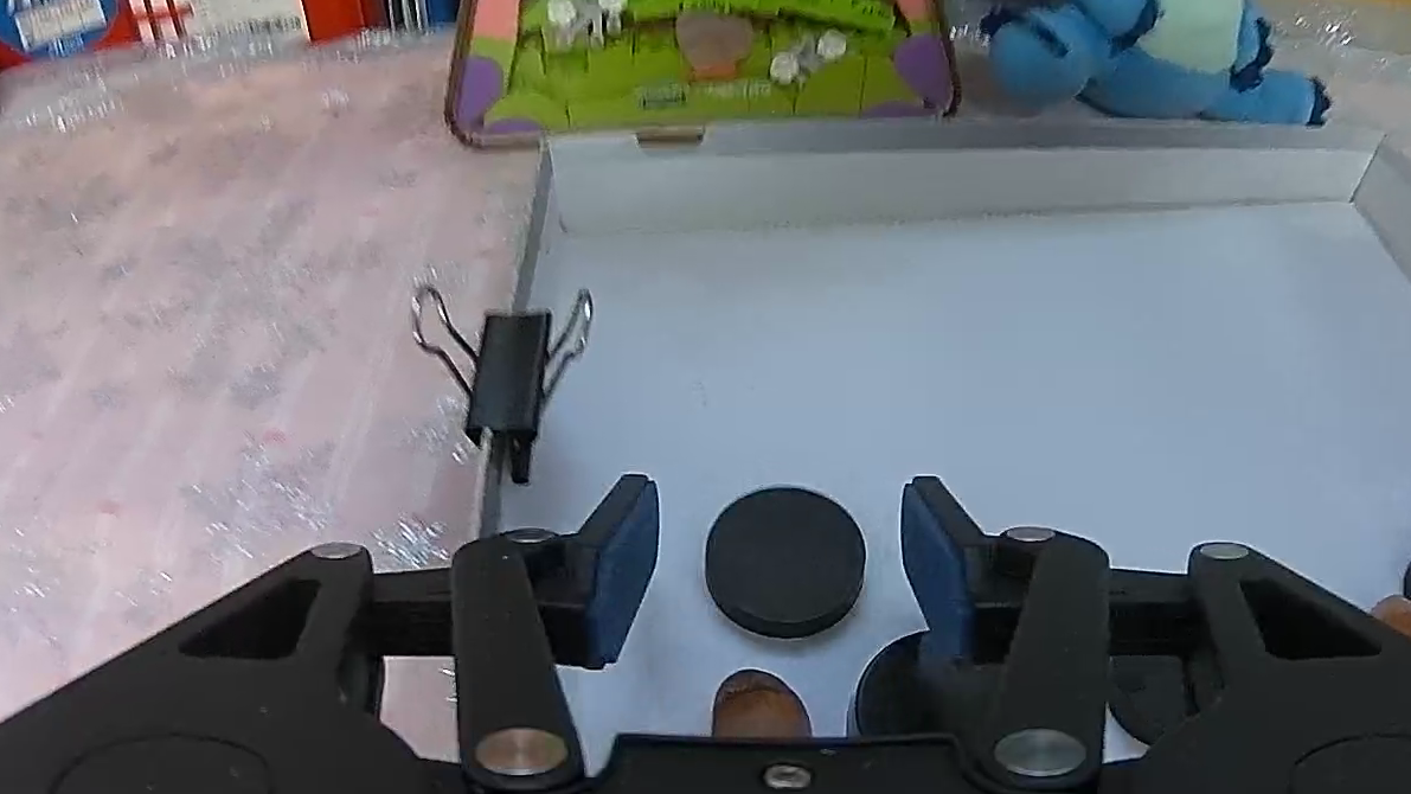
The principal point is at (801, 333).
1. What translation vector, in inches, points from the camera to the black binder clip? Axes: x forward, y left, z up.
(7.0, 2.3, -0.7)
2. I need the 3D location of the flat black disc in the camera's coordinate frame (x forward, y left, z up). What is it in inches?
(6.9, 0.0, -2.3)
